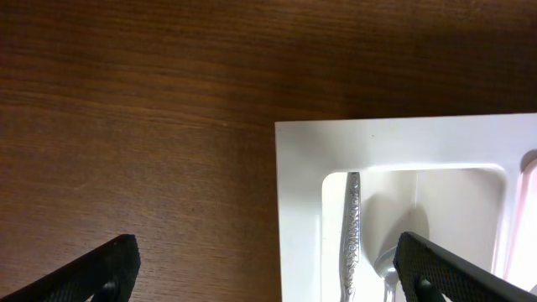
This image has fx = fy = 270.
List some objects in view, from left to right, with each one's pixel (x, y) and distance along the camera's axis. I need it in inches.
silver metal rod: [350, 250]; 6.6 in
silver metal spoon: [383, 266]; 6.7 in
white plastic tray: [453, 180]; 5.3 in

